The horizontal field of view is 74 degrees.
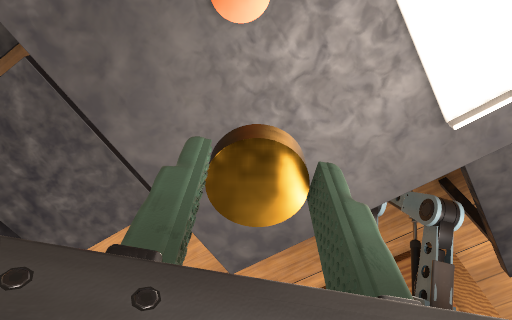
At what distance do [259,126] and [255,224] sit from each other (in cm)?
4.8

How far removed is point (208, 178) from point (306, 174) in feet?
0.146

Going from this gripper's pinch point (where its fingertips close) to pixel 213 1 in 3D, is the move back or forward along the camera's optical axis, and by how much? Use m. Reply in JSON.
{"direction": "forward", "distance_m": 0.268}

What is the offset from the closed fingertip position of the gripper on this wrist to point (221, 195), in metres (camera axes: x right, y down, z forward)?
(-0.019, 0.012, 0.006)

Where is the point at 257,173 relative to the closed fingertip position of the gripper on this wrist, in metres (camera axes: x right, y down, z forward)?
(-0.002, 0.002, 0.000)

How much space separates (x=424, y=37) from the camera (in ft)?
1.460

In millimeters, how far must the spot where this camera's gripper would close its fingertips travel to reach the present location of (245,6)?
334

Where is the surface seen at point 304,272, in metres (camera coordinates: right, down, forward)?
(0.244, 0.567, 1.705)

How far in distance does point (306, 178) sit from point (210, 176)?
4.4cm

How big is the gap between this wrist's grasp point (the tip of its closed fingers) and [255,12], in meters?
0.333

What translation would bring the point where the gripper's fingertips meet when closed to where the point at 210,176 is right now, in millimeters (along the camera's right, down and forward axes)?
(-23, 3, 1)

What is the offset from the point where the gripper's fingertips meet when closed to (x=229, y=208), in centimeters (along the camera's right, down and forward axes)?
(-1.5, 1.9, 0.9)

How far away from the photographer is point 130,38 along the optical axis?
0.461 m

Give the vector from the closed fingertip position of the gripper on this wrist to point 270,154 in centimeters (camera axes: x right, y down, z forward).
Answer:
(0.4, -0.7, -0.5)

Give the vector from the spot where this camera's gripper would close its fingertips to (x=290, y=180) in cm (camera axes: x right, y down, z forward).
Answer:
(1.3, 0.5, 0.1)

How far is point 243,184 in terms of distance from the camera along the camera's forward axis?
6.11 inches

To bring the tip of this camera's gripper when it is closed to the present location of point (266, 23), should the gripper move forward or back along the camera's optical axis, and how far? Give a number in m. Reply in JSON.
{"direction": "forward", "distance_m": 0.298}

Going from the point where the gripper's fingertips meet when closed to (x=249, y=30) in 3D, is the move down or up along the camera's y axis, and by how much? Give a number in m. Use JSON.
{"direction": "up", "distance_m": 0.178}

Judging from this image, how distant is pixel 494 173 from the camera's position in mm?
877

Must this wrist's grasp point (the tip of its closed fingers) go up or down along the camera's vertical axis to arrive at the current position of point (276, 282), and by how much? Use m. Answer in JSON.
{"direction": "down", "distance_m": 0.020}
